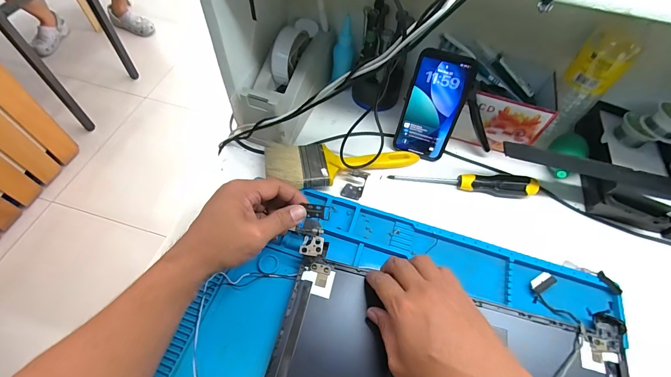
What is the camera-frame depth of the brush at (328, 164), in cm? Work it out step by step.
Opposite edges: (265, 157), (419, 159)
Real size parallel to the image plane ≈ 22.0 cm
Apparent size = √((419 - 265)² + (159 - 157)²) = 154 px
Focal length ≈ 330 px
Distance = focal length × real size / apparent size = 330 × 22.0 / 154 = 47.1 cm
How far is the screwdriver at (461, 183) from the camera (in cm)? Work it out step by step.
Opposite edges: (387, 177), (540, 188)
Real size parallel to the image plane ≈ 21.8 cm
Apparent size = √((540 - 387)² + (188 - 177)²) = 153 px
Distance = focal length × real size / apparent size = 330 × 21.8 / 153 = 47.0 cm
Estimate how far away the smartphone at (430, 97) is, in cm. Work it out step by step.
Opposite edges: (455, 53), (421, 158)
Real size parallel to the image plane ≈ 15.4 cm
Apparent size = √((455 - 421)² + (158 - 53)²) = 110 px
Distance = focal length × real size / apparent size = 330 × 15.4 / 110 = 46.2 cm
